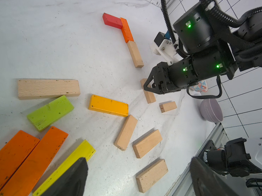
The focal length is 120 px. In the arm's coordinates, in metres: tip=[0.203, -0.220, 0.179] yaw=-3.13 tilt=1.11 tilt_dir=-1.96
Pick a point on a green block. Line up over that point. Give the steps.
Green block: at (50, 112)
Going straight down, the gripper lands at: (78, 164)
Offset right in the picture ≈ -0.063 m
Offset up in the picture ≈ 0.070 m
Picture right, in the arm's axes = (cos(yaw), sin(yaw)) = (cos(-3.13), sin(-3.13)) = (-1.000, -0.012)
Picture up, in the arm's axes = (-sin(yaw), cos(yaw)) = (0.012, -1.000)
Move = offset right × picture right + offset up × picture up = -0.063 × (-1.000, -0.012) + 0.070 × (0.012, -1.000) = (0.064, -0.069) m
Goal = tip + move = (0.203, -0.220) + (0.064, -0.069) = (0.267, -0.289) m
Distance to move = √(0.064² + (-0.069)²) = 0.094 m
Lined up before moving (within 0.02 m)? 0.094 ≥ 0.02, so no
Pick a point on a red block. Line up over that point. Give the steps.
Red block: at (111, 20)
Going straight down, the gripper lands at: (78, 164)
Offset right in the picture ≈ 0.011 m
Offset up in the picture ≈ 0.373 m
Picture right, in the arm's axes = (cos(yaw), sin(yaw)) = (cos(-3.13), sin(-3.13)) = (-1.000, -0.012)
Picture up, in the arm's axes = (-sin(yaw), cos(yaw)) = (0.012, -1.000)
Move = offset right × picture right + offset up × picture up = 0.011 × (-1.000, -0.012) + 0.373 × (0.012, -1.000) = (-0.007, -0.373) m
Goal = tip + move = (0.203, -0.220) + (-0.007, -0.373) = (0.196, -0.593) m
Distance to move = √((-0.007)² + (-0.373)²) = 0.373 m
Lined up before moving (within 0.02 m)? 0.373 ≥ 0.02, so no
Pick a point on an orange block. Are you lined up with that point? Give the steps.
Orange block: at (127, 32)
Going straight down, the gripper lands at: (78, 164)
Offset right in the picture ≈ 0.069 m
Offset up in the picture ≈ 0.369 m
Picture right, in the arm's axes = (cos(yaw), sin(yaw)) = (cos(-3.13), sin(-3.13)) = (-1.000, -0.012)
Picture up, in the arm's axes = (-sin(yaw), cos(yaw)) = (0.012, -1.000)
Move = offset right × picture right + offset up × picture up = 0.069 × (-1.000, -0.012) + 0.369 × (0.012, -1.000) = (-0.065, -0.370) m
Goal = tip + move = (0.203, -0.220) + (-0.065, -0.370) = (0.138, -0.590) m
Distance to move = √((-0.065)² + (-0.370)²) = 0.376 m
Lined up (within 0.02 m)? 0.376 ≥ 0.02, so no
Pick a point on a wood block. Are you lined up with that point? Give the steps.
Wood block: at (135, 53)
Going straight down, the gripper lands at: (78, 164)
Offset right in the picture ≈ 0.107 m
Offset up in the picture ≈ 0.300 m
Picture right, in the arm's axes = (cos(yaw), sin(yaw)) = (cos(-3.13), sin(-3.13)) = (-1.000, -0.012)
Picture up, in the arm's axes = (-sin(yaw), cos(yaw)) = (0.012, -1.000)
Move = offset right × picture right + offset up × picture up = 0.107 × (-1.000, -0.012) + 0.300 × (0.012, -1.000) = (-0.103, -0.301) m
Goal = tip + move = (0.203, -0.220) + (-0.103, -0.301) = (0.100, -0.521) m
Distance to move = √((-0.103)² + (-0.301)²) = 0.318 m
Lined up (within 0.02 m)? 0.318 ≥ 0.02, so no
